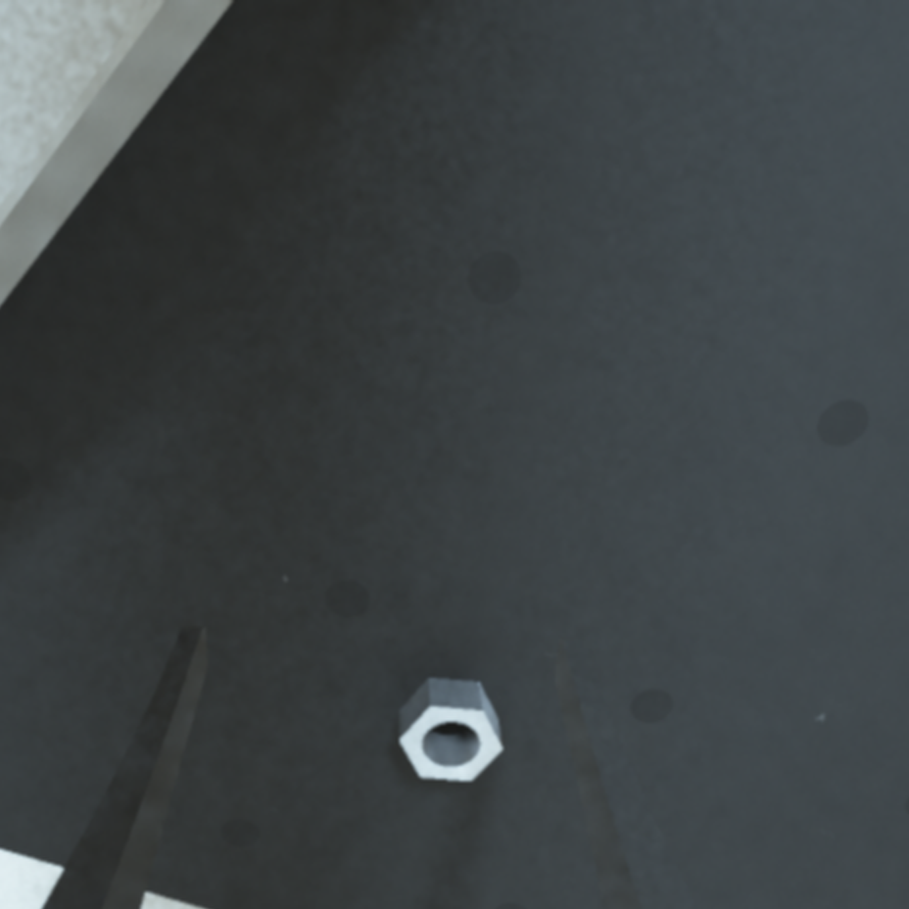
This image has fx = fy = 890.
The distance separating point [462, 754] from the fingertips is 4 cm.
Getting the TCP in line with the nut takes 1 cm to the right and 3 cm down.
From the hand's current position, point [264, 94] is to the left.
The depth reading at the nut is 13 cm.
